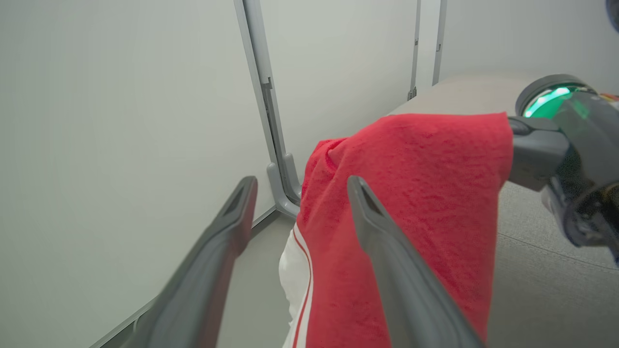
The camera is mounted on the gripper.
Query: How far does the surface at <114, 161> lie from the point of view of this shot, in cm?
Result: Somewhere near 46.6 centimeters.
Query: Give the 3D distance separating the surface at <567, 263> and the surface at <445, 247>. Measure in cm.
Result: Around 30.5 centimeters.
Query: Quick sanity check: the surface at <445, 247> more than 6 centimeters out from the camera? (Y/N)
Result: Y
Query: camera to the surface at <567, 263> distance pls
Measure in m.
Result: Close to 0.269 meters.
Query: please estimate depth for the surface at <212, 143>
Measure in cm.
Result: It's about 61.3 centimeters away.
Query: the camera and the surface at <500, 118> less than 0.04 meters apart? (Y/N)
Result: N
